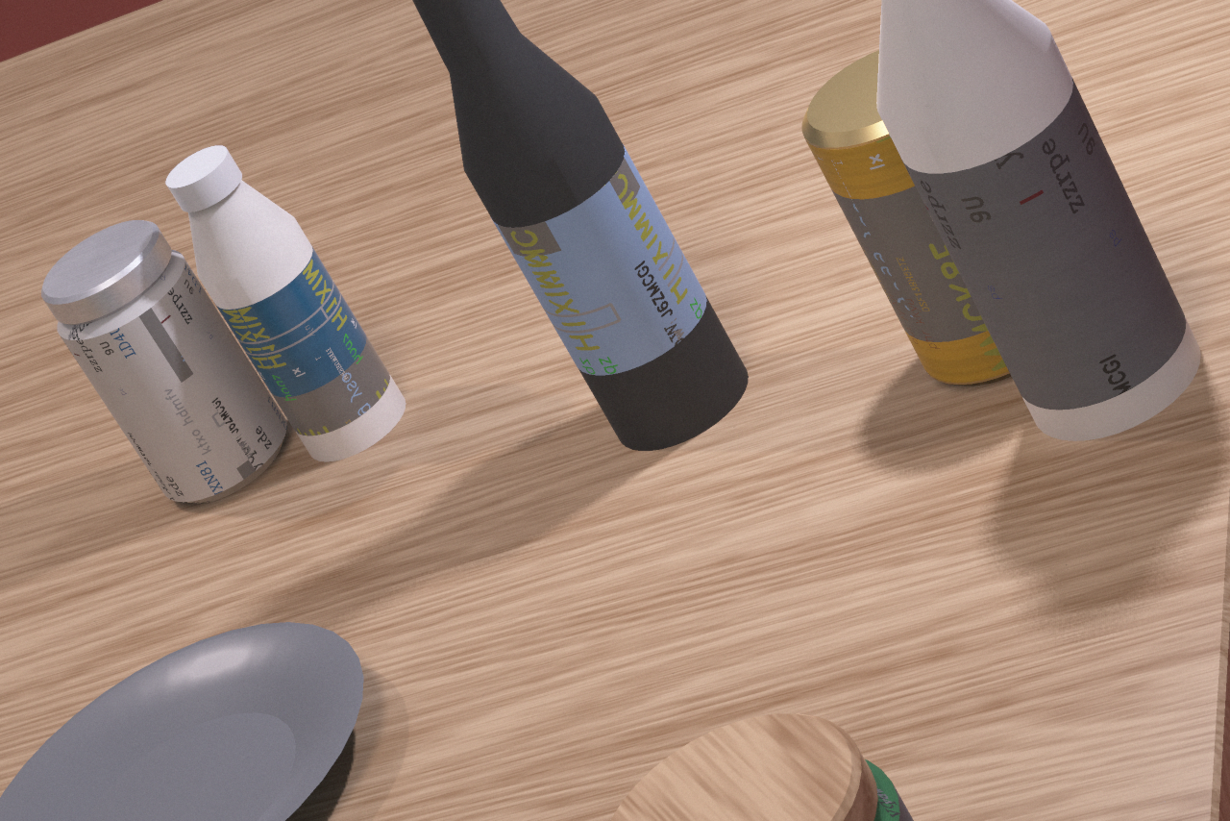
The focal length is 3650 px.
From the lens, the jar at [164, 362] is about 1.59 m away.
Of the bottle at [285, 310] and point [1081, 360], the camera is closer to point [1081, 360].
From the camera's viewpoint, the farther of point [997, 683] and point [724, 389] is point [724, 389].
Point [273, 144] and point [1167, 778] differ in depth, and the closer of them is point [1167, 778].
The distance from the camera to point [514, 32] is 1.41 m.
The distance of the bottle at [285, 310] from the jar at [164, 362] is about 0.06 m.
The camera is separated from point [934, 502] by 1.35 m.
